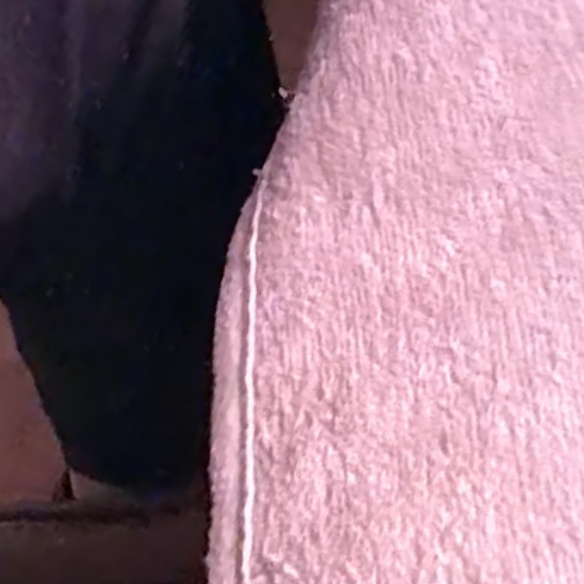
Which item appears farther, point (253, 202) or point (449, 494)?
point (253, 202)

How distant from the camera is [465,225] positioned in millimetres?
128

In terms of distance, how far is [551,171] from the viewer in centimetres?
12.7

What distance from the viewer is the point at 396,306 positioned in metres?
0.126

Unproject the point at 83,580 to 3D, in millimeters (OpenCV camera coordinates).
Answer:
(-123, 172, 544)

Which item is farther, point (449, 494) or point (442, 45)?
point (442, 45)

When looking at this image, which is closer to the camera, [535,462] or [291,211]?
[535,462]

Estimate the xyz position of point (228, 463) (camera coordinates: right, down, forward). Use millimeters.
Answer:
(-9, 25, 131)

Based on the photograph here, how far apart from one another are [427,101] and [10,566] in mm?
492

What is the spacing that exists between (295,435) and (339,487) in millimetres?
10

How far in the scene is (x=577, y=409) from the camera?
114mm

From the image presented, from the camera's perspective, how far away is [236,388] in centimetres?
13.4

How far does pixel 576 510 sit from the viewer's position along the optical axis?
10.9 cm

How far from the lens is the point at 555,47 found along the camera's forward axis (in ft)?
0.437

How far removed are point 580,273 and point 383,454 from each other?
0.124 feet

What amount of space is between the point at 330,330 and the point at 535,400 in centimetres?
3.1

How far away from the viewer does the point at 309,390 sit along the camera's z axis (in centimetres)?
12.6

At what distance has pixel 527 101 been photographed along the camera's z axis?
0.431 feet

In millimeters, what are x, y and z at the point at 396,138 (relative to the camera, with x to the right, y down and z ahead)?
(16, -23, 133)

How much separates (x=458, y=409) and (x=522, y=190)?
0.034 meters
